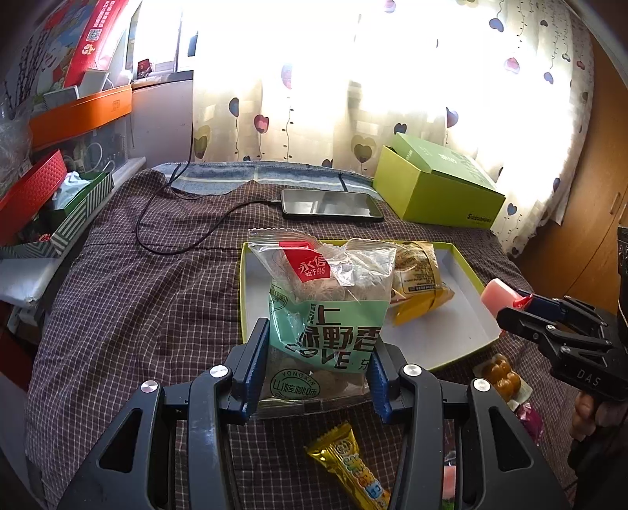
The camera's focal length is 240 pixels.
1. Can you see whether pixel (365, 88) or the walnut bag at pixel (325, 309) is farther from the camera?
Pixel (365, 88)
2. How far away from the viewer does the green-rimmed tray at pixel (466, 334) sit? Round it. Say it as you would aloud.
Twenty-three centimetres
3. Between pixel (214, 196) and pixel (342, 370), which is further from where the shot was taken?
Pixel (214, 196)
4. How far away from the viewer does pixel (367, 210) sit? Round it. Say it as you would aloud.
Thirty-seven centimetres
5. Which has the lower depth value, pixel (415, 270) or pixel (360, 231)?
Pixel (415, 270)
